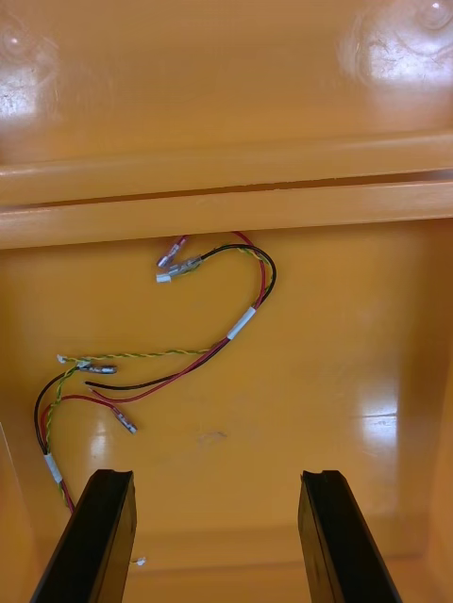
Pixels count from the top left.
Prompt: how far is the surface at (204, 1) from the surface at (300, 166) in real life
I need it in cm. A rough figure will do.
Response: The surface at (204, 1) lies at a distance from the surface at (300, 166) of about 11 centimetres.

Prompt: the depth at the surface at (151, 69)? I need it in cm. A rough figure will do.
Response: The range from the camera to the surface at (151, 69) is 19 centimetres.

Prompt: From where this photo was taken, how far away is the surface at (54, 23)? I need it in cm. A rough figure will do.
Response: The camera is separated from the surface at (54, 23) by 18 centimetres.

